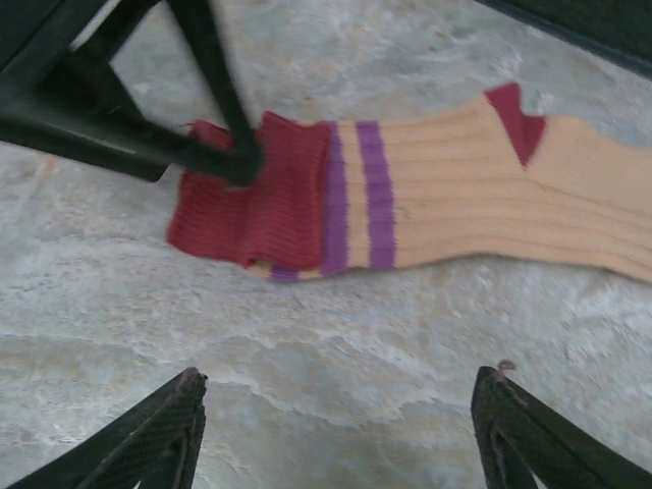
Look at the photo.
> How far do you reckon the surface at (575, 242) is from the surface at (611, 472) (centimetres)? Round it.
16
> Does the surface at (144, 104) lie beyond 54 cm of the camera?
no
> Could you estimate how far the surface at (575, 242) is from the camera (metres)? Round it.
0.19
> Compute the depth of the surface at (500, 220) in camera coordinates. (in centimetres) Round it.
19
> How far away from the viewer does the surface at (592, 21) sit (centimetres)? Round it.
25
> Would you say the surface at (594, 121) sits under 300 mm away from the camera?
yes
